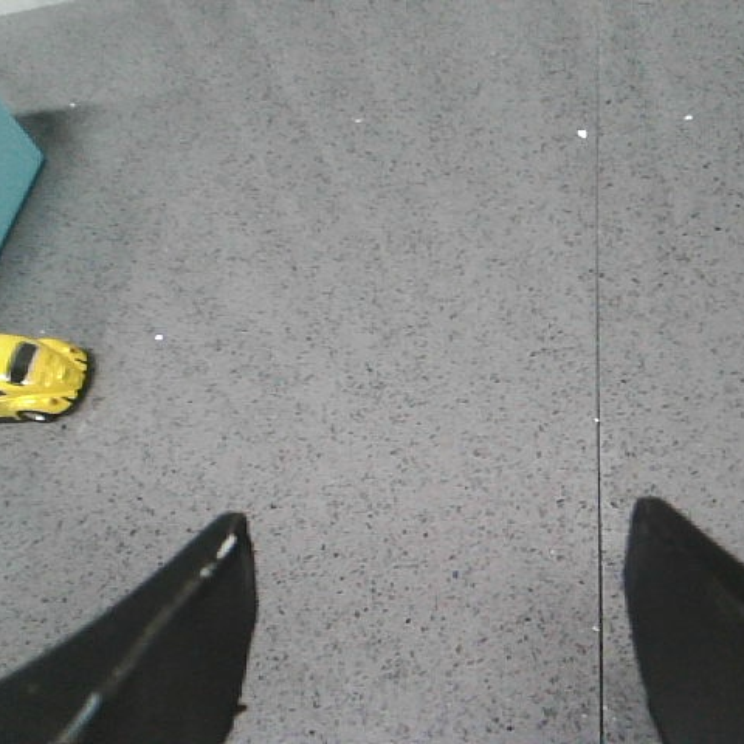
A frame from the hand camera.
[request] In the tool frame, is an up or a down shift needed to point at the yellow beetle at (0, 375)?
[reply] Down.
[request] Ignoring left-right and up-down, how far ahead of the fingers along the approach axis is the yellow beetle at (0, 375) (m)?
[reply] 0.293 m.
